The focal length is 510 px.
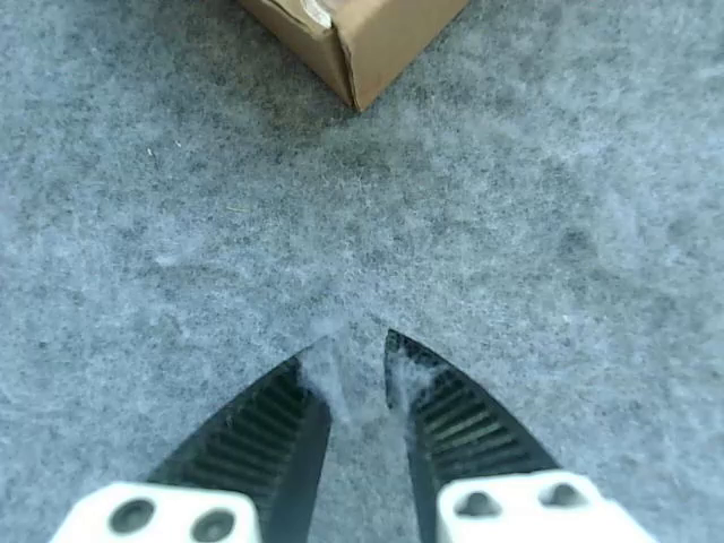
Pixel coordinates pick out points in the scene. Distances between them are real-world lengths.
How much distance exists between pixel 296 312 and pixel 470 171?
0.060m

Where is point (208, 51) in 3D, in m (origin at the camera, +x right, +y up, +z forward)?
(-0.044, 0.062, 0.146)

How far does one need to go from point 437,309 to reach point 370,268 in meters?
0.021

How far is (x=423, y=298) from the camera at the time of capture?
134 millimetres

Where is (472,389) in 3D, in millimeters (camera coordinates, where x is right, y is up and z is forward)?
(23, -25, 105)

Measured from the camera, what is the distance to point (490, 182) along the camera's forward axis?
13.5cm

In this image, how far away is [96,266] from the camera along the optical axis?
14.5 cm

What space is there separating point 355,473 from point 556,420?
2.08 inches

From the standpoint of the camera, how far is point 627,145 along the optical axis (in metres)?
0.132

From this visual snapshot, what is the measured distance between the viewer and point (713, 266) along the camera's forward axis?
128 millimetres

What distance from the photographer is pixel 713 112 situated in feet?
0.428

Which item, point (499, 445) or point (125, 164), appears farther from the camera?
point (125, 164)

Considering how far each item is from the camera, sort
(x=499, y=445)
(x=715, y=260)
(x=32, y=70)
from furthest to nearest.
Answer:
(x=32, y=70)
(x=715, y=260)
(x=499, y=445)

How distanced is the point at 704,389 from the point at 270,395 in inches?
4.14

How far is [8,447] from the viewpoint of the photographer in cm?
14.3

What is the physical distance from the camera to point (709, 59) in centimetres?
13.1

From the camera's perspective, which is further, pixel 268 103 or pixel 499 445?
pixel 268 103

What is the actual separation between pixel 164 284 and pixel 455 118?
0.301 feet

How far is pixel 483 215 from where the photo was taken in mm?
135

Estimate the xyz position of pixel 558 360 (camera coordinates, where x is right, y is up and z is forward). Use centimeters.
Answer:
(5.0, -2.3, 13.0)

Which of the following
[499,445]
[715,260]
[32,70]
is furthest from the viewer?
[32,70]

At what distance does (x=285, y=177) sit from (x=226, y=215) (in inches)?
0.77
